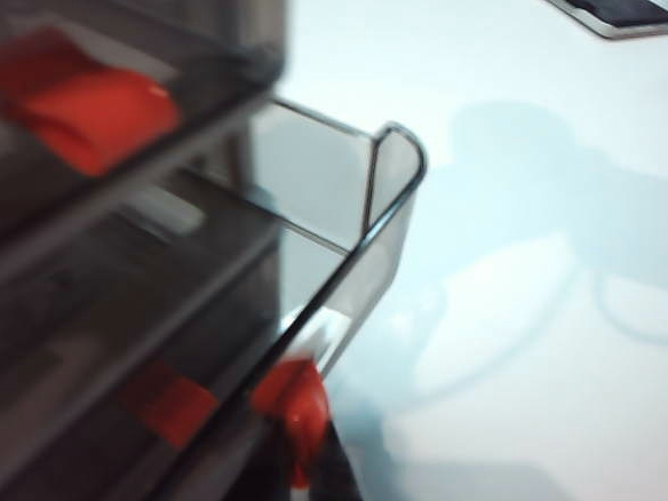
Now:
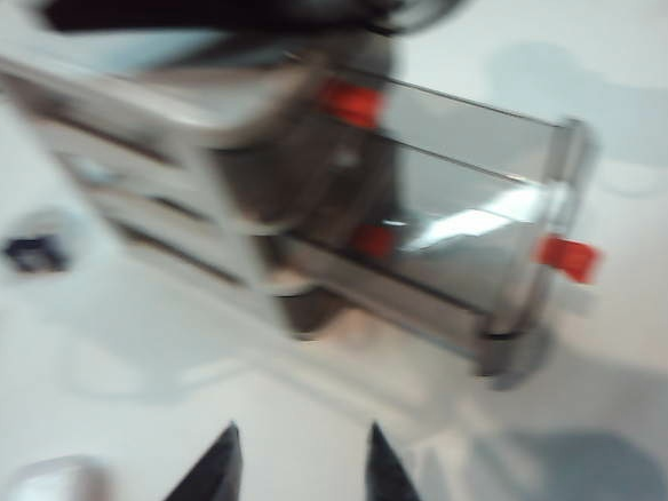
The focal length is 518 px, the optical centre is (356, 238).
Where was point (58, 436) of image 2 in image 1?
out of view
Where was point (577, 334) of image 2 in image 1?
out of view
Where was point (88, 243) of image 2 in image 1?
out of view
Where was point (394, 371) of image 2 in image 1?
out of view
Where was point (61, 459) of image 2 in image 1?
out of view
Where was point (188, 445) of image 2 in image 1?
out of view
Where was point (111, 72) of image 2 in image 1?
out of view
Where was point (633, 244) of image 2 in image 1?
[624, 398]
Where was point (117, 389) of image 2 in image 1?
out of view
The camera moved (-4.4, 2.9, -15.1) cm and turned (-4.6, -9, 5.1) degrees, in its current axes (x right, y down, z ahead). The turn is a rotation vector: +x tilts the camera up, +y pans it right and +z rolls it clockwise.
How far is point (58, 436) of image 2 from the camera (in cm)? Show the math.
Match in image 1: out of view, so can't triangulate
Depth ≈ 28.4 cm
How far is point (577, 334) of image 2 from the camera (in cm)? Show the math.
Match in image 1: out of view, so can't triangulate
Depth ≈ 28.8 cm
